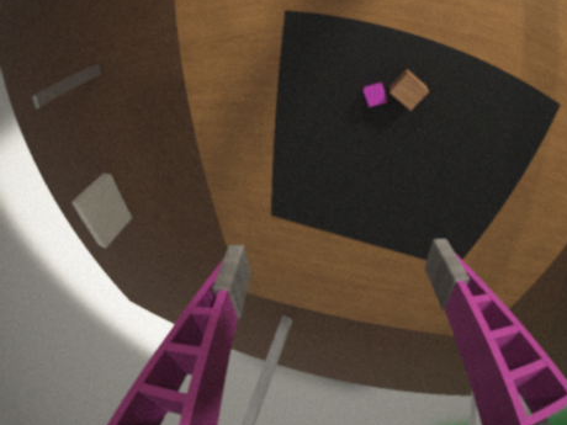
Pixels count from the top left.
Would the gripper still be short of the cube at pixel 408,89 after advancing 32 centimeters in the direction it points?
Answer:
no
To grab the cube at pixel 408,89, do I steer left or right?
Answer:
right
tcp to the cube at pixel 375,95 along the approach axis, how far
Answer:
approx. 23.7 centimeters
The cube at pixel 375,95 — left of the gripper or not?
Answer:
no
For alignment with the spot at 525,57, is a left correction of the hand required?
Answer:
no
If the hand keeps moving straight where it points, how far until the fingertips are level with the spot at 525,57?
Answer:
approx. 19.6 centimeters
